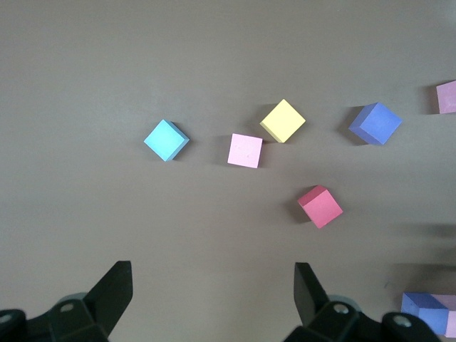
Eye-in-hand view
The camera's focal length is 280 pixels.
Is it true that the red-pink block @ (318,204) is anywhere but the right half of the image? no
If the yellow block @ (283,120) is to end up where the purple block @ (422,306) is now, must it go left or right in the camera view? right
With pixel x growing to the right, is the x of the purple block @ (422,306) minus the x of the pink block @ (246,147) positive or negative? positive
If an object at the centre and the red-pink block @ (318,204) were listed from right to left, would the red-pink block @ (318,204) be listed before or after the centre object? before
Moving your eyes downward from the top of the picture, which do you hit first: the yellow block @ (283,120) or the red-pink block @ (318,204)? the yellow block
